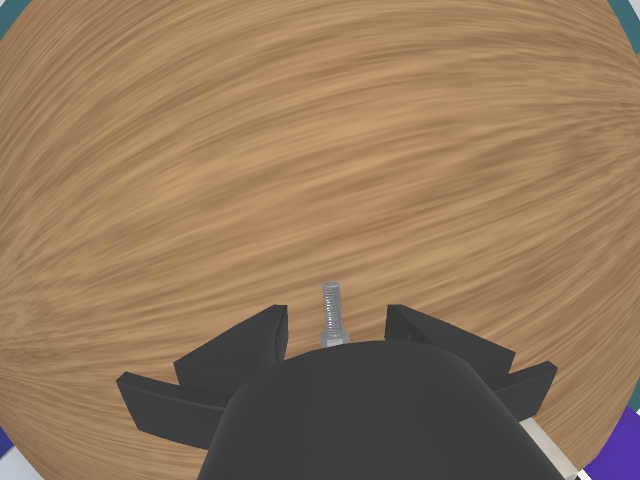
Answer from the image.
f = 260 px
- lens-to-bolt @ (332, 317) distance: 11.5 centimeters.
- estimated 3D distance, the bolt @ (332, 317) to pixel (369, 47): 13.5 centimeters.
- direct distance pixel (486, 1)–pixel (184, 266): 25.4 centimeters.
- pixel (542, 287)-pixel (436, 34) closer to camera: Pixel (436, 34).
